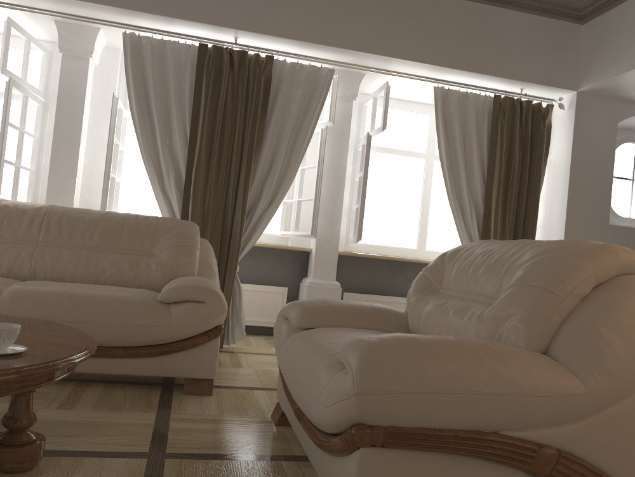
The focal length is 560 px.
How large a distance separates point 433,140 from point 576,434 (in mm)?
4224

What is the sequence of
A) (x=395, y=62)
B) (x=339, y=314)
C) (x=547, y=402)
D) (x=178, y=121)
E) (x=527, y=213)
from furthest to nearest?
(x=527, y=213) > (x=395, y=62) > (x=178, y=121) > (x=339, y=314) > (x=547, y=402)

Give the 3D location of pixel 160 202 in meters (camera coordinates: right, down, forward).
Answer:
(-1.14, -0.26, 4.10)

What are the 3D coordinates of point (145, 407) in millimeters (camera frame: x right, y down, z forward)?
(-774, 757, 2524)

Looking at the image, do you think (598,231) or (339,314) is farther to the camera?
(598,231)

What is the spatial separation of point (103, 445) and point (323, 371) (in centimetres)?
92

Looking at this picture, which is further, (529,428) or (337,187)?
(337,187)

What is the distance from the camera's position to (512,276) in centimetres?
190

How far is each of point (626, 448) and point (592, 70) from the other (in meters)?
3.75

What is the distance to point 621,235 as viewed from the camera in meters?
4.73

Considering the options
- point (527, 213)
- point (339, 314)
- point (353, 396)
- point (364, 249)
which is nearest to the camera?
point (353, 396)

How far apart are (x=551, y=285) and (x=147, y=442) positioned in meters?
1.52

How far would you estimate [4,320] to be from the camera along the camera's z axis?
2124 millimetres

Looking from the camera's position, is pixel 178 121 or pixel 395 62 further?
pixel 395 62

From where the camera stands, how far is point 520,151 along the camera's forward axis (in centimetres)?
468

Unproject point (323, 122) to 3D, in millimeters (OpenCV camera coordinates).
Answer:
(50, -953, 4630)

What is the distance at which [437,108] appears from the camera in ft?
15.0

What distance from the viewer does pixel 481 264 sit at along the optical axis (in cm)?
212

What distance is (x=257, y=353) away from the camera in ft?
13.3

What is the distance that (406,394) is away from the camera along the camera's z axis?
1392mm

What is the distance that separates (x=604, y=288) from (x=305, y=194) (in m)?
3.53

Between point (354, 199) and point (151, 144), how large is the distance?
76.6 inches

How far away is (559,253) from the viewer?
1789 millimetres
